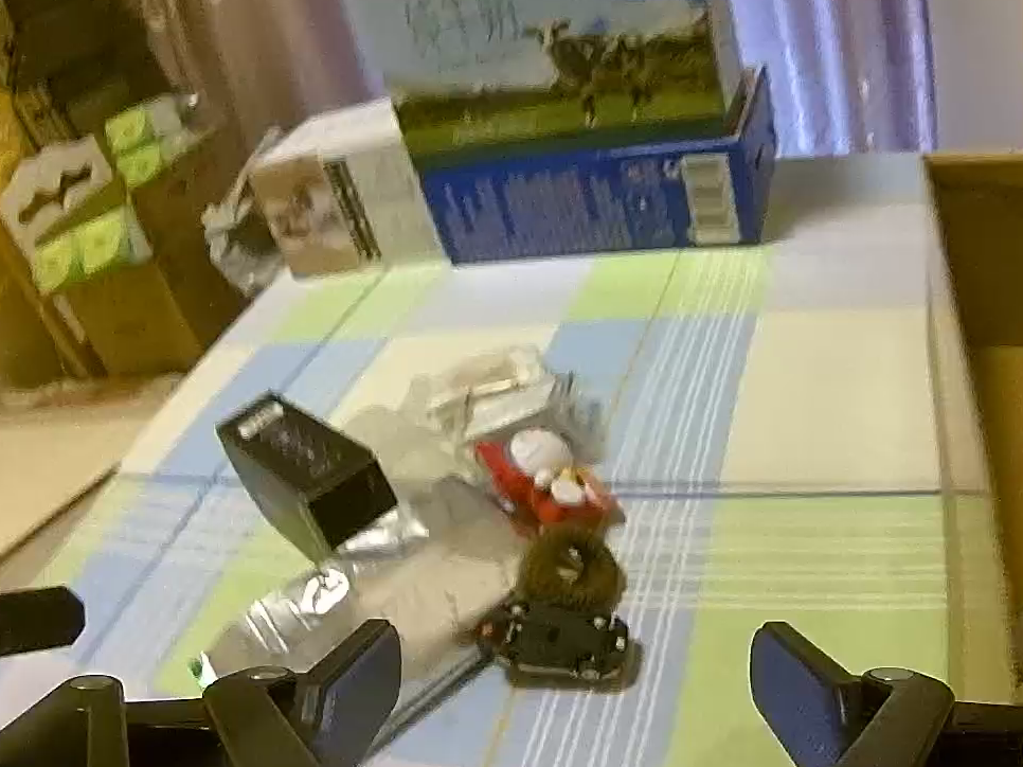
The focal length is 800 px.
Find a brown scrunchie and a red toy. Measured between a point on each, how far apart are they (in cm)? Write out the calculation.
Brown scrunchie: pixel (573, 567), depth ≈ 38.5 cm
Red toy: pixel (544, 480), depth ≈ 40.5 cm
Gap in the image plane ≈ 4.4 cm
Depth gap = 40.5 - 38.5 = 2.0 cm
Straight-line distance = √(gap in the image plane² + depth gap²) = √(4.4² + 2.0²) = 4.8 cm
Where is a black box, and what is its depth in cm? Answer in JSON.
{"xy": [307, 473], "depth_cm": 38.7}
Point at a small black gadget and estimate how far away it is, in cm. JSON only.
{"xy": [566, 640], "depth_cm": 34.4}
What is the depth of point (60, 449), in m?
1.24
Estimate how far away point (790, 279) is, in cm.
56.0
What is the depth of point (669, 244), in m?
0.63
